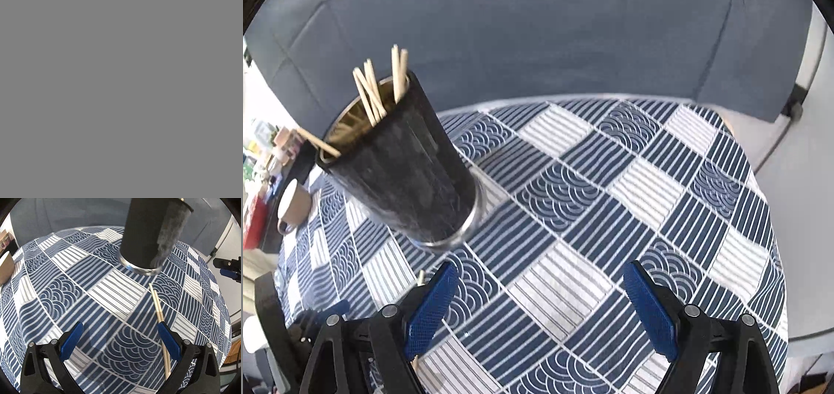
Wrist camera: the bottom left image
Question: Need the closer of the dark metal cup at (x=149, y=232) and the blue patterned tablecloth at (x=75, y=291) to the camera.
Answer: the dark metal cup

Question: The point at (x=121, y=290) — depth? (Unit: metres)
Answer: about 0.157 metres

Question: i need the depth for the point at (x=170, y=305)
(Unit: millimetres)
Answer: about 160 millimetres

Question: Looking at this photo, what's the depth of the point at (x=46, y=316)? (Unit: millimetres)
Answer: about 113 millimetres

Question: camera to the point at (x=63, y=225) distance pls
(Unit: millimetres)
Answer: about 225 millimetres

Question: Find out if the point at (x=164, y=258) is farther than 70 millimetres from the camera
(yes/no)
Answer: yes

